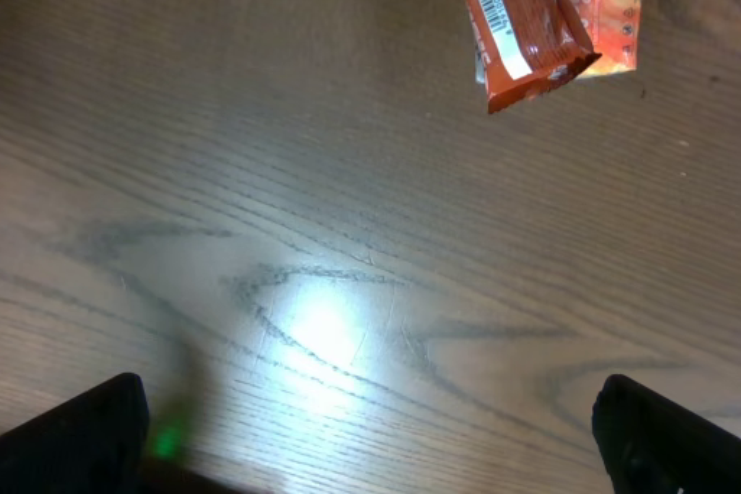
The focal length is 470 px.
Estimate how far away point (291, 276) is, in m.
0.286
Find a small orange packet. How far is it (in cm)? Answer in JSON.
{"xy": [536, 52], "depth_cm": 20.1}
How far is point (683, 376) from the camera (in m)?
0.311
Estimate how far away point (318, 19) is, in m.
0.241
